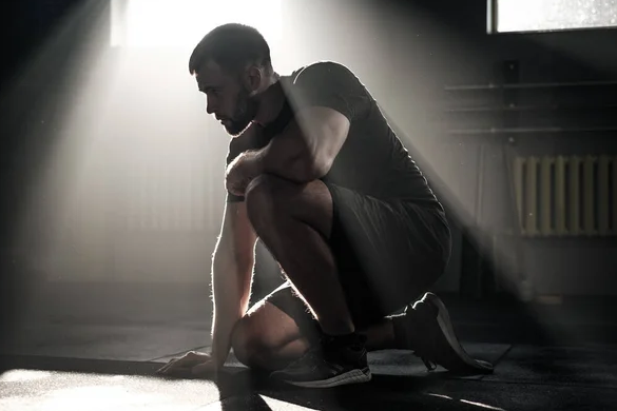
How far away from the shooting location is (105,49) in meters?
5.06

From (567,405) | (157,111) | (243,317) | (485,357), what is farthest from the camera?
(157,111)

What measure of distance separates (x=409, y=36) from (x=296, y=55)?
0.59 metres

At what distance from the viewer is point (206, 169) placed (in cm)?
487

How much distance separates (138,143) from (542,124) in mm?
2171

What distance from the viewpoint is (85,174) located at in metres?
5.02

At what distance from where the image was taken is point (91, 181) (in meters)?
5.03

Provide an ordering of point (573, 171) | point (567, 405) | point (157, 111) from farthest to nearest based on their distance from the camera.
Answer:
point (157, 111) → point (573, 171) → point (567, 405)

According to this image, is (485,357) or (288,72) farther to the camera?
(288,72)

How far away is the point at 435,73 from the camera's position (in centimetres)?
451

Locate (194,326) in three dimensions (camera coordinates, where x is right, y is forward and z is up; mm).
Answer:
(-381, 2988, -404)

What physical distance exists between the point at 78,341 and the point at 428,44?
8.67 feet

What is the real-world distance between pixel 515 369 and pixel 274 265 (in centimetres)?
236

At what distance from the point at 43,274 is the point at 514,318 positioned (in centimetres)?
273

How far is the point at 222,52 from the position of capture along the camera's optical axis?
5.74 feet

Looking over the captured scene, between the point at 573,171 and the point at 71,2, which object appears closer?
the point at 573,171

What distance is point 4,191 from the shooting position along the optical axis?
505 cm

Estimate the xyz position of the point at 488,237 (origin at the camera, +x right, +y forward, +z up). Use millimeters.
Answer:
(829, 4111, -148)

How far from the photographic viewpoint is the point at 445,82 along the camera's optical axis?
448 centimetres

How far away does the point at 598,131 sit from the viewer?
425cm

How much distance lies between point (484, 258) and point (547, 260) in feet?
1.30

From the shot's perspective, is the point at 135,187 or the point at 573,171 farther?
the point at 135,187

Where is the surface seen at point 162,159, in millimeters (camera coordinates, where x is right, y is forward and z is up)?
(-802, 4924, 253)
